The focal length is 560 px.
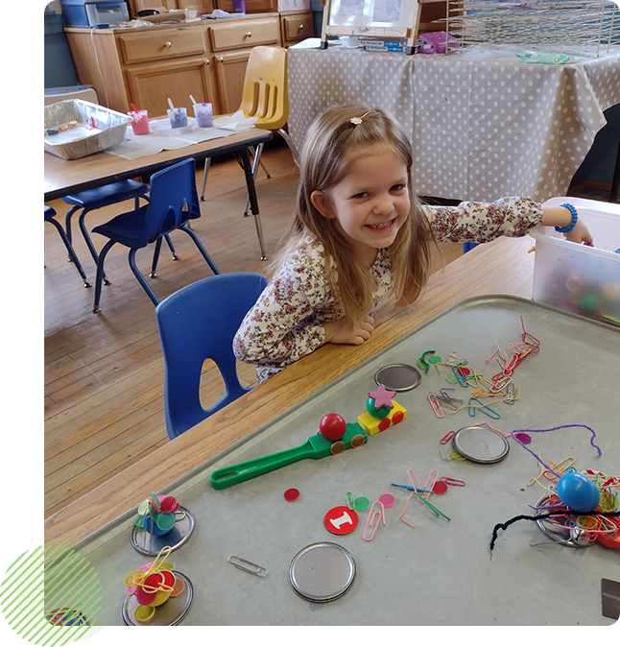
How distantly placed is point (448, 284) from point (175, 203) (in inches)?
56.9

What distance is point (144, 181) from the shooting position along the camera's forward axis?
10.0ft

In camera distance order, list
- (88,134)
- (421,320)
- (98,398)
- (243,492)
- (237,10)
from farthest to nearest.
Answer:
(237,10)
(88,134)
(98,398)
(421,320)
(243,492)

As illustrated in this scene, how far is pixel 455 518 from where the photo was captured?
62cm

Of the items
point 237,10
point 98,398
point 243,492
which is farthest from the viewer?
point 237,10

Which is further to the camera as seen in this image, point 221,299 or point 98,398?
point 98,398

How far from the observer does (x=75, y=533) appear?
63 centimetres

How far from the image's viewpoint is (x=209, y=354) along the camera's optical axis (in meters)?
1.15

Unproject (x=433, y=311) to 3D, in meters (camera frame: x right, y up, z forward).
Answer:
(0.22, 0.02, 1.01)

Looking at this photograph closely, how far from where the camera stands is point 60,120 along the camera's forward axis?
2.64 meters

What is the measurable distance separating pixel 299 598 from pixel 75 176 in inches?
74.4

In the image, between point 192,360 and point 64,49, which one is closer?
point 192,360

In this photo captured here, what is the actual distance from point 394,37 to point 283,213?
1.15 m

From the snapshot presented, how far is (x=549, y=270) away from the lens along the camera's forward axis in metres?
0.98

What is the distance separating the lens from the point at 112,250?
10.2 ft

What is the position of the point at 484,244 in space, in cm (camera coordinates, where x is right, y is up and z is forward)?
(37, 17, 120)

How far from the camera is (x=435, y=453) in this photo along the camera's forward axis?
709 mm

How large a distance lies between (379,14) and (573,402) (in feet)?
8.33

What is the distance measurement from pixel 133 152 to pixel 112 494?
190cm

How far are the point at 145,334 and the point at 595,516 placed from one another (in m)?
1.98

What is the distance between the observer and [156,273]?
2791 millimetres

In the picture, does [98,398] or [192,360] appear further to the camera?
[98,398]

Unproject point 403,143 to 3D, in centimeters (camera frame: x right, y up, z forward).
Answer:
(16, 31, 96)
